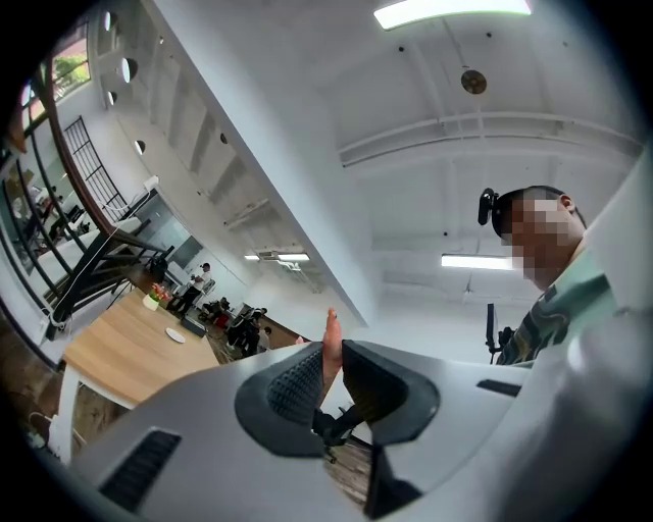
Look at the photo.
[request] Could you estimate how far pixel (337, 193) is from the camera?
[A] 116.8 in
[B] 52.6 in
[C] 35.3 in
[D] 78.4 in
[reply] D
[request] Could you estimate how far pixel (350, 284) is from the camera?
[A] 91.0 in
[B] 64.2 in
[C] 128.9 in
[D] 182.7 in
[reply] A
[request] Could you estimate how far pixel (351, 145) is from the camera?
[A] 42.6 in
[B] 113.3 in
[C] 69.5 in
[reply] C
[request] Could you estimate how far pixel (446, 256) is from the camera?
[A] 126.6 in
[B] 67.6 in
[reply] B
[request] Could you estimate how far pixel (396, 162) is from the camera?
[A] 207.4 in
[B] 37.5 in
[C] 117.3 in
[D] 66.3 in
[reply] D
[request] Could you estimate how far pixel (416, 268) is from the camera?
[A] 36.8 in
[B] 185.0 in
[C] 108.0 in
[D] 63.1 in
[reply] C
